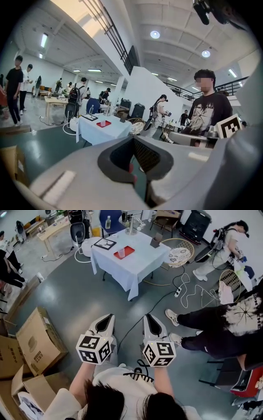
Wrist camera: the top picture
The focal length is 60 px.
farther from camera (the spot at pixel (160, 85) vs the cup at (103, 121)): the spot at pixel (160, 85)
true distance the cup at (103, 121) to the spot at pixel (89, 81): 7.1 m
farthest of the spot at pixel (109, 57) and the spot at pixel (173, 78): the spot at pixel (173, 78)
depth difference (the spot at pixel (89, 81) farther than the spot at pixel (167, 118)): 2.3 m
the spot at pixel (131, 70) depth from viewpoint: 4.2 m
